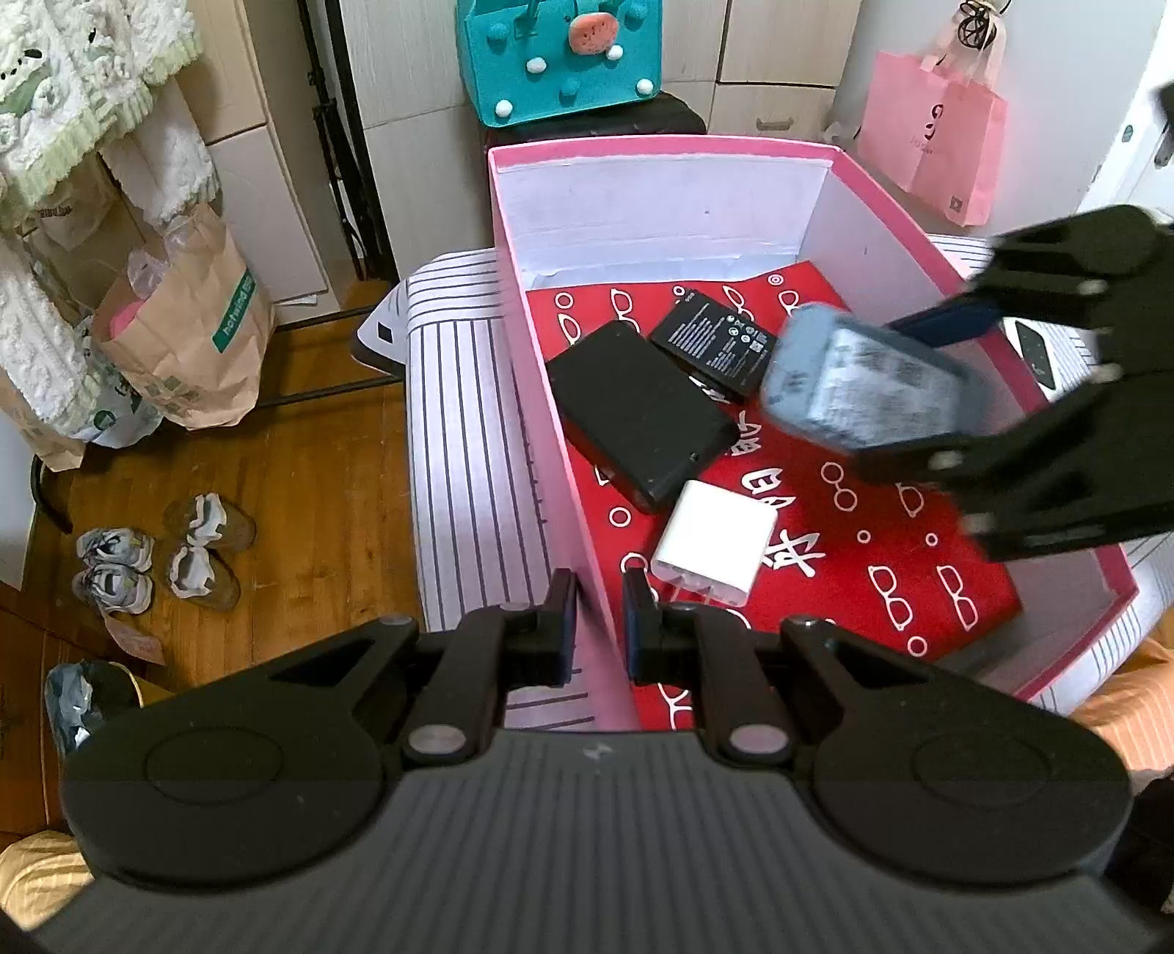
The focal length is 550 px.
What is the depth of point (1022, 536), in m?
0.115
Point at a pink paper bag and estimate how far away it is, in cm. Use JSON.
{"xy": [932, 139], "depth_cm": 74.9}
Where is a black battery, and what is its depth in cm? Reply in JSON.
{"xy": [712, 338], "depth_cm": 29.8}
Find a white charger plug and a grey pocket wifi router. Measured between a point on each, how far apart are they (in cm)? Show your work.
White charger plug: pixel (716, 546), depth ≈ 22.1 cm
Grey pocket wifi router: pixel (859, 381), depth ≈ 20.1 cm
Difference across the image ≈ 8.7 cm
Depth difference = 22.1 - 20.1 = 2.0 cm
Total distance = √(difference across the image² + depth difference²) = √(8.7² + 2.0²) = 8.9 cm
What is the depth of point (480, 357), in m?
0.308
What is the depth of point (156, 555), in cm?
87.1
